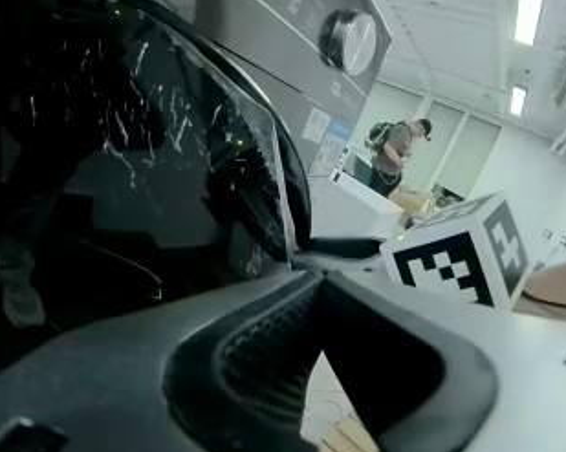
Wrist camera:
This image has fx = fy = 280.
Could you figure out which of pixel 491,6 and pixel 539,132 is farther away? Farther: pixel 539,132
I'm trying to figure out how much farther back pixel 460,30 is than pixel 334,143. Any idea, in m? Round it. About 2.0 meters further away.
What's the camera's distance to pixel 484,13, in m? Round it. I'd say 1.9 meters.
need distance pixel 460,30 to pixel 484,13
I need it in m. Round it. approx 0.5 meters
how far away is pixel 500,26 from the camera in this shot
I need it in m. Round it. Around 1.7 meters.
